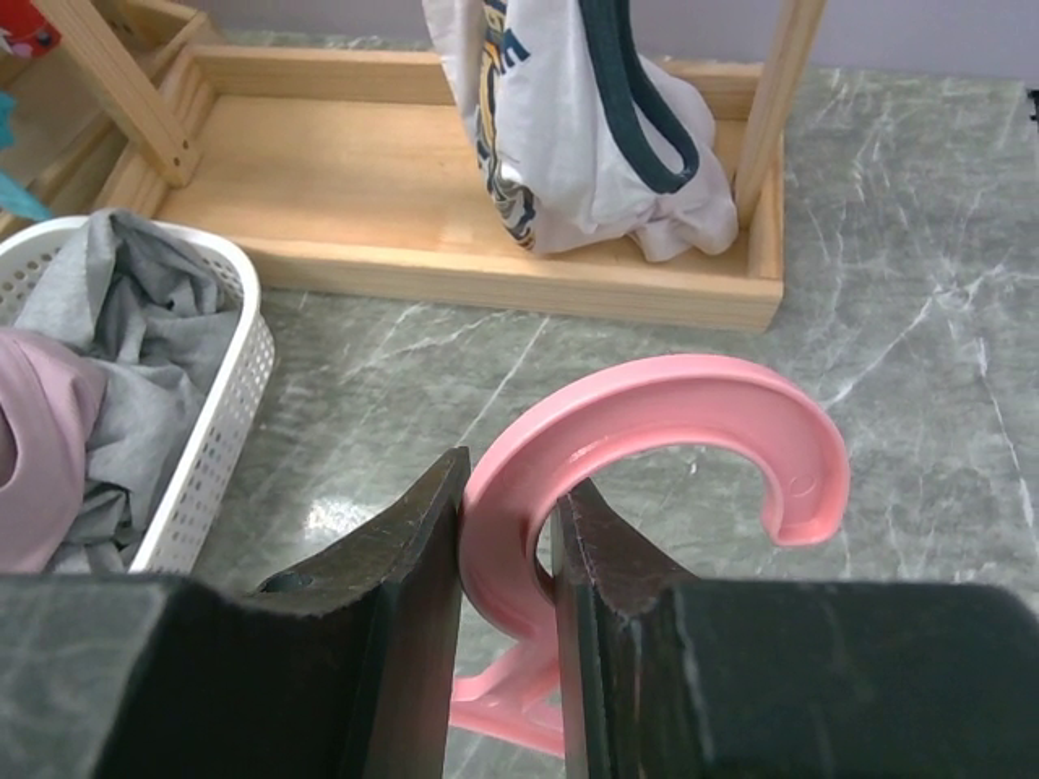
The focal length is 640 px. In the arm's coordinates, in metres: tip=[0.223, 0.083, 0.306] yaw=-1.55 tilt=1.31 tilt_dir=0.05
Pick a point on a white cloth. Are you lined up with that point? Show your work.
White cloth: pixel (564, 187)
Spot straight below the gripper: (574, 603)
Error right in the picture: about 0.006 m
Error up in the picture: about 0.223 m
Picture right, in the arm's axes = (cos(yaw), sin(yaw)) = (cos(-1.55), sin(-1.55)) = (0.021, -1.000)
Picture up, in the arm's axes = (-sin(yaw), cos(yaw)) = (1.000, 0.021)
Move = error right * picture right + error up * picture up = 0.006 * (0.021, -1.000) + 0.223 * (1.000, 0.021) = (0.223, -0.001) m
Goal = tip + move = (0.223, 0.083) + (0.223, -0.001) = (0.446, 0.082) m
Distance to move = sqrt(0.223^2 + (-0.001)^2) = 0.223 m
Lined up (within 0.02 m)? 0.223 >= 0.02, so no
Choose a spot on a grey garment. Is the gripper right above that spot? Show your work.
Grey garment: pixel (127, 296)
Spot straight below the gripper: (574, 603)
Error right in the picture: about -0.313 m
Error up in the picture: about 0.202 m
Picture right, in the arm's axes = (cos(yaw), sin(yaw)) = (cos(-1.55), sin(-1.55)) = (0.021, -1.000)
Picture up, in the arm's axes = (-sin(yaw), cos(yaw)) = (1.000, 0.021)
Move = error right * picture right + error up * picture up = -0.313 * (0.021, -1.000) + 0.202 * (1.000, 0.021) = (0.195, 0.317) m
Goal = tip + move = (0.223, 0.083) + (0.195, 0.317) = (0.418, 0.400) m
Distance to move = sqrt(0.195^2 + 0.317^2) = 0.372 m
Lined up (within 0.02 m)? 0.372 >= 0.02, so no
